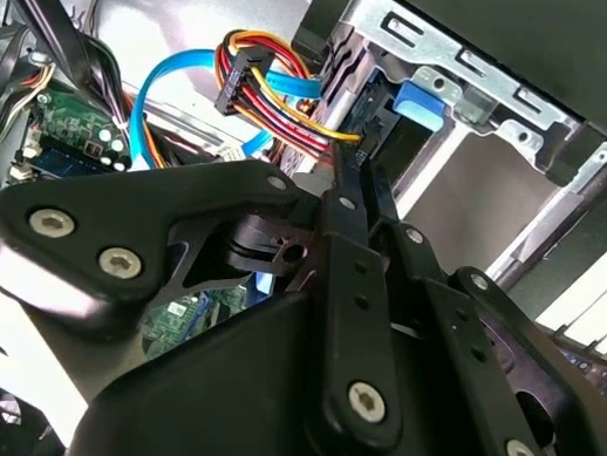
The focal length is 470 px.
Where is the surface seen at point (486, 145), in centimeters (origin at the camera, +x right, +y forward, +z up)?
(10.1, 25.0, 4.5)

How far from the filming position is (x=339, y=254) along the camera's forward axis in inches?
3.65

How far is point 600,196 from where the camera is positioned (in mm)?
149

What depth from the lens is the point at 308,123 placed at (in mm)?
151

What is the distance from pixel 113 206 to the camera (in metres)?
0.08

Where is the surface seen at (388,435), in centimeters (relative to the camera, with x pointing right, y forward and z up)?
(1.1, 6.3, -2.8)

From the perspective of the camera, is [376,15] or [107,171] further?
[107,171]

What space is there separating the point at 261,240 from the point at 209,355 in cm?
4.3

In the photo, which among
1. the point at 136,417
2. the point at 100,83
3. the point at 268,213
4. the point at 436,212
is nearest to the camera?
the point at 136,417

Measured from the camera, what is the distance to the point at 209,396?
64mm

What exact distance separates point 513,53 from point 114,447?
0.13 metres

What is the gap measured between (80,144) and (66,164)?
0.060ft

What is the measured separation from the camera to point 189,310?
0.39 m

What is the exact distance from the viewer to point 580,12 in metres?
0.12

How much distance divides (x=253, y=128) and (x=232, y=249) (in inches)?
8.78

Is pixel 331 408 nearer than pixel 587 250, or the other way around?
pixel 331 408

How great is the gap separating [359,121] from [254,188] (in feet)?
0.23

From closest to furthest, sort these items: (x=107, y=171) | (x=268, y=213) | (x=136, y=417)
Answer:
(x=136, y=417) < (x=268, y=213) < (x=107, y=171)

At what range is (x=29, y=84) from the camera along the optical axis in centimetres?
27.3

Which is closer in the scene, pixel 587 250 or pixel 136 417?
pixel 136 417

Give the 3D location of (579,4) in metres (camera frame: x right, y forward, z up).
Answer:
(0.075, 0.119, 0.060)

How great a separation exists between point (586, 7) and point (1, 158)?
0.36 meters

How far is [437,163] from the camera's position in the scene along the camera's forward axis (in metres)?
0.17
